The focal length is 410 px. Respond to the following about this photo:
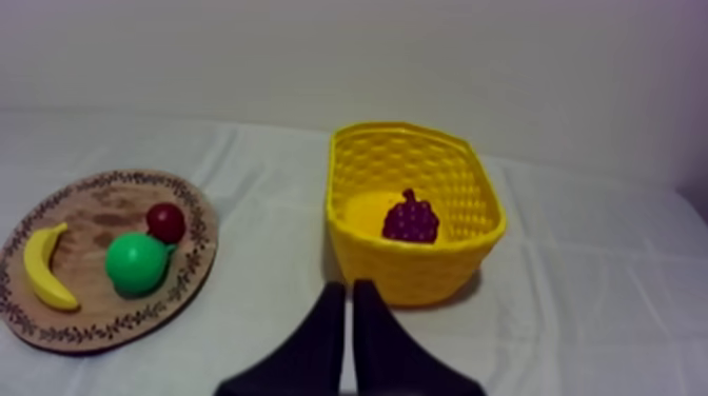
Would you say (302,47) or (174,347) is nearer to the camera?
(174,347)

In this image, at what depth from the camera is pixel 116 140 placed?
60.4 cm

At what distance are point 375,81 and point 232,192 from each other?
0.281 metres

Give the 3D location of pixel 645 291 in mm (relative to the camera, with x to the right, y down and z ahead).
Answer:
(395, 130, 469)

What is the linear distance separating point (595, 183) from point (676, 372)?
398 mm

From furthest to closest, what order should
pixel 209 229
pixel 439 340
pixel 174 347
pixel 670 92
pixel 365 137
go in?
pixel 670 92 → pixel 365 137 → pixel 209 229 → pixel 439 340 → pixel 174 347

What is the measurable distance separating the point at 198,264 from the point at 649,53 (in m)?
0.775

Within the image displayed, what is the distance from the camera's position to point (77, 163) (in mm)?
541

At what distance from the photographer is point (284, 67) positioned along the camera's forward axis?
62.4 cm

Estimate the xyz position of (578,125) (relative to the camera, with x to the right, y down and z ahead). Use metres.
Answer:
(0.381, -0.131, 0.652)

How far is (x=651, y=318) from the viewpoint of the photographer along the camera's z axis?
42.9cm

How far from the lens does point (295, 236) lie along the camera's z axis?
485 millimetres

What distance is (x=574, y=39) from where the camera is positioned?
569 mm

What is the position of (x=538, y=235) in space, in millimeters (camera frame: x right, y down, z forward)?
(244, 51, 538)

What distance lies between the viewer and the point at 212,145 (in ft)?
2.030

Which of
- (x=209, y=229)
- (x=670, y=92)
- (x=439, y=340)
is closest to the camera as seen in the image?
(x=439, y=340)

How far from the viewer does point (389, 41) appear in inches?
23.44

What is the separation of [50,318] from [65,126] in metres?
0.469

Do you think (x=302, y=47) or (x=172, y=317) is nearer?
(x=172, y=317)

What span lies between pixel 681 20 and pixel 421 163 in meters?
0.565

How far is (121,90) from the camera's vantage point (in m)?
0.646

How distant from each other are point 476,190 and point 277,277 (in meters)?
0.246

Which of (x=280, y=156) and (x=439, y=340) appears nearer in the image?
(x=439, y=340)
